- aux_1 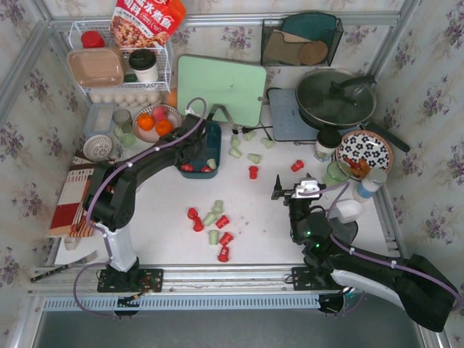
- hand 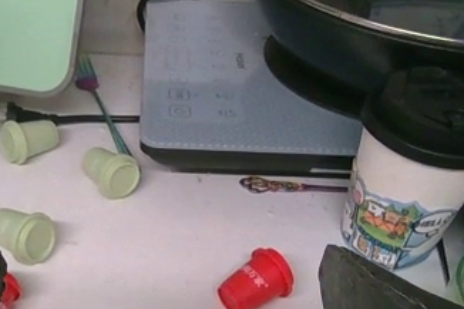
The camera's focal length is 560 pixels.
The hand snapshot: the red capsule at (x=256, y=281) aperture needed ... 0.028 m
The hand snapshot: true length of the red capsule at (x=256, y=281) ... 0.049 m
